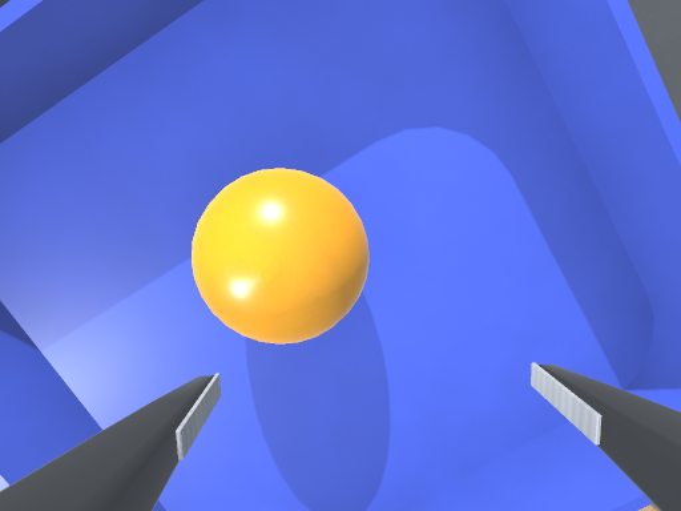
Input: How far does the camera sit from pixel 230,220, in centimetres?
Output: Its depth is about 12.0 cm.
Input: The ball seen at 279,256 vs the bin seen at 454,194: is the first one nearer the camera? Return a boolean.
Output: True
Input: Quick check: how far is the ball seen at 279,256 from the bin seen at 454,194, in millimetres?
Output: Somewhere around 98 mm.
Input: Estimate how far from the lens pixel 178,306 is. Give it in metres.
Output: I'd estimate 0.188 m.
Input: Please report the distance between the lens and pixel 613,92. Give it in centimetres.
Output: Roughly 13.6 cm.
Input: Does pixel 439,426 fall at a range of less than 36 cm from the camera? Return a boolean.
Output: True
